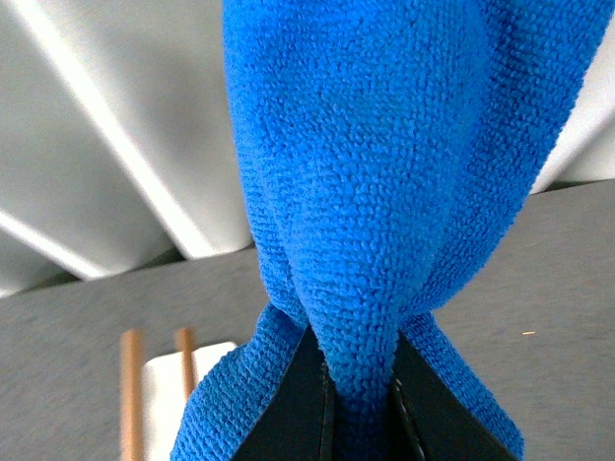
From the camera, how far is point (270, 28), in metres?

Somewhere near 0.089 metres.

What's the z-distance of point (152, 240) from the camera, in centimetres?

Point (152, 240) sits about 51.0 centimetres away.

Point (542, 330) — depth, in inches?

Point (542, 330) sits about 18.9 inches away.

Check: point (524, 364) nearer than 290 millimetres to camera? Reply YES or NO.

NO.

